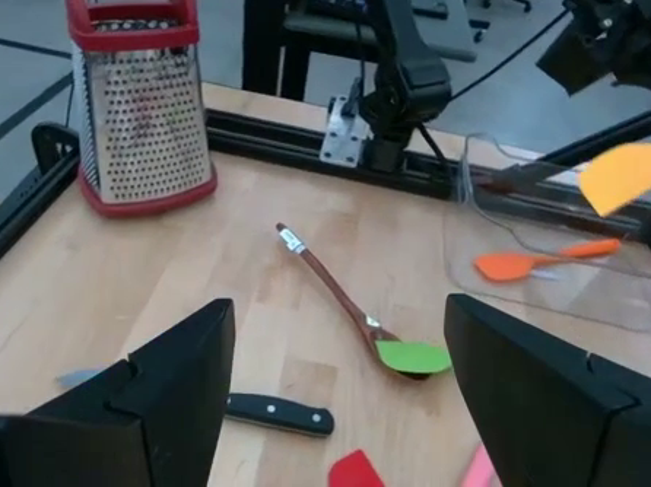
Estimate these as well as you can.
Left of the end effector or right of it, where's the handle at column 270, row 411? Left
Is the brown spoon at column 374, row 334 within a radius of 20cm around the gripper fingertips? No
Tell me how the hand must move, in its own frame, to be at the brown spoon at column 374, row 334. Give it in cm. Right by 6.5cm, down by 18.7cm and forward by 28.5cm
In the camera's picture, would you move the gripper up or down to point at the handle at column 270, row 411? Down
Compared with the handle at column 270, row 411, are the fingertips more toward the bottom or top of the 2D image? Top
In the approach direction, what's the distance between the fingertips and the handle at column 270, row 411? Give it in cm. Approximately 20.1cm
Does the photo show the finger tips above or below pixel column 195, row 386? Above
